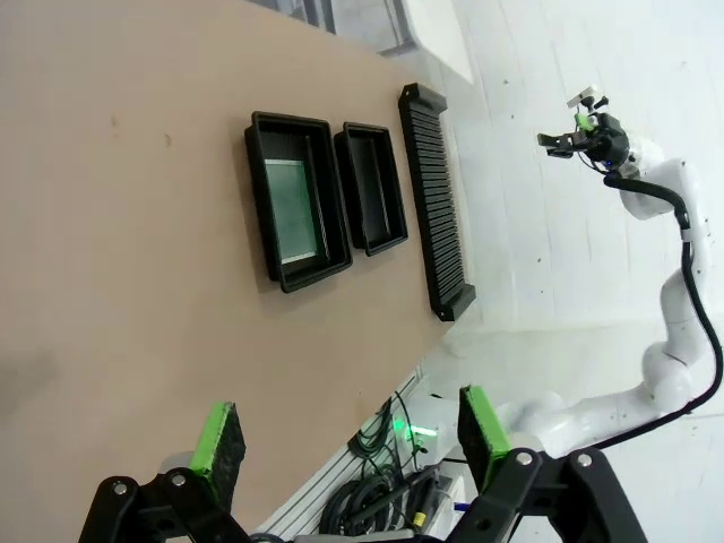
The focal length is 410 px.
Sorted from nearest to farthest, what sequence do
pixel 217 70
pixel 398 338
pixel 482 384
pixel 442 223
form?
1. pixel 217 70
2. pixel 398 338
3. pixel 442 223
4. pixel 482 384

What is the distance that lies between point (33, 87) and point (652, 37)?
204.7 centimetres

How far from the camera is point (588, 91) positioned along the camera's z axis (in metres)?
0.628

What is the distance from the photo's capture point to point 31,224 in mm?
218

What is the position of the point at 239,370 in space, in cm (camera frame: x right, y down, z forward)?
(-11.9, 9.2, 38.4)

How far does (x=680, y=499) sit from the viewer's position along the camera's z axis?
5.148ft

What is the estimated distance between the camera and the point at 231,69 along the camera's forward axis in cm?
38.7

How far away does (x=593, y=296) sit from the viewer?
170.9cm

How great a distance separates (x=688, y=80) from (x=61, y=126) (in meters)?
2.055

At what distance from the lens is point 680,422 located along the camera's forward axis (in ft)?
5.008

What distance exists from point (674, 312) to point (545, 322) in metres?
1.307

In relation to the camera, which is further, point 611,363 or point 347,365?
point 611,363

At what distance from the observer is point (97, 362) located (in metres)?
0.260

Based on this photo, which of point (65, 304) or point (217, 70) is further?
point (217, 70)

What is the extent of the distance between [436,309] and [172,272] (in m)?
0.580

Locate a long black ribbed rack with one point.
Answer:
(437, 204)

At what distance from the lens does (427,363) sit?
2.177m

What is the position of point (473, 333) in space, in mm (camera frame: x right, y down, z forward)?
(578, 289, 2032)
